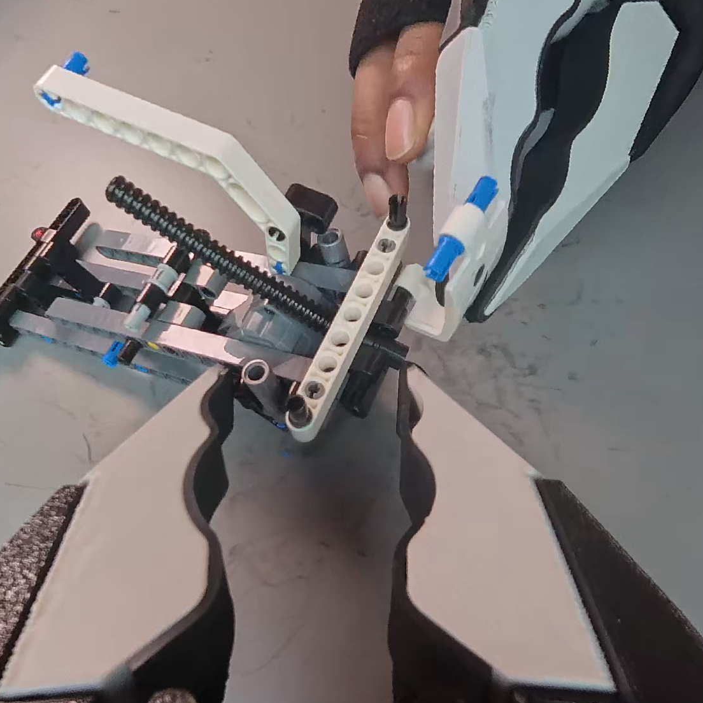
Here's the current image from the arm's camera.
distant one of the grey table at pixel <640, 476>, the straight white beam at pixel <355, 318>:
grey table
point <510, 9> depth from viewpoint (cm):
14.4
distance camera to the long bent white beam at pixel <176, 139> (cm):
12.6
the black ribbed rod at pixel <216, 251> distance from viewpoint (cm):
14.7
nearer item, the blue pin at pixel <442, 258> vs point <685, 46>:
blue pin at pixel <442, 258>
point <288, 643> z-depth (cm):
14.9
